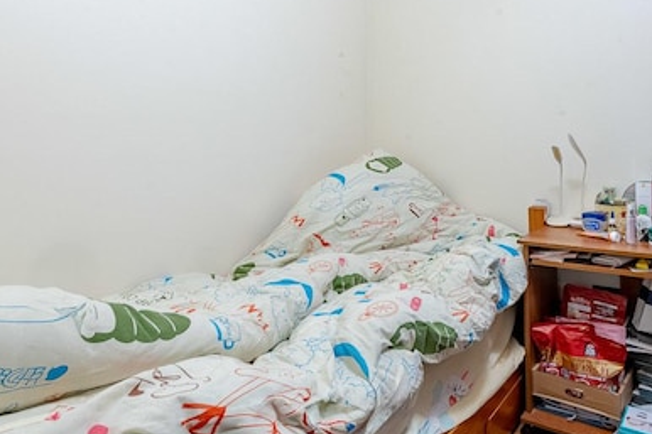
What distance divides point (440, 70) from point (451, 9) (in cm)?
31

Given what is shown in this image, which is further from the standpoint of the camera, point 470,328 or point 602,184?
point 602,184

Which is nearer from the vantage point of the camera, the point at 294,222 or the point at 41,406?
the point at 41,406

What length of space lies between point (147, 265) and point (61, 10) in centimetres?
88

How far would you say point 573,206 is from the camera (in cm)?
205

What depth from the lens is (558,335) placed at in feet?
5.87

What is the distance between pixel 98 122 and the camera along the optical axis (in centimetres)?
166

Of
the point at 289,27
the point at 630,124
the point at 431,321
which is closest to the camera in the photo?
the point at 431,321

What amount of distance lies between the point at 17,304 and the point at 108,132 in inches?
37.3

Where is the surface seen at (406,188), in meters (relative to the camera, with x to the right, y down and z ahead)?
(0.39, -0.14, 2.23)

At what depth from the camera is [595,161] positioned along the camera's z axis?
1.96 meters

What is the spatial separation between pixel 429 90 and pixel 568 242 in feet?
3.71

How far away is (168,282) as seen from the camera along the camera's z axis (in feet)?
5.89

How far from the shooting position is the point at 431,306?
1.37m

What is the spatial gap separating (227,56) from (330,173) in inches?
30.5

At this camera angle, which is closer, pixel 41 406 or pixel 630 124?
pixel 41 406

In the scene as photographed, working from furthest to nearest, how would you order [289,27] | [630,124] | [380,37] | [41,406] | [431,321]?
[380,37] → [289,27] → [630,124] → [431,321] → [41,406]

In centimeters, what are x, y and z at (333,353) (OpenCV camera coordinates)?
(3, 31, 113)

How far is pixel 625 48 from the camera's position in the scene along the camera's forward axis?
1.83 meters

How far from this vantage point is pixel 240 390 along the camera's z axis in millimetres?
858

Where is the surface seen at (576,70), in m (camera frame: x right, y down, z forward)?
(1.13, -0.66, 1.97)

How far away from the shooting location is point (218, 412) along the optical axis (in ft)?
2.67

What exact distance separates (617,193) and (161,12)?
196 cm
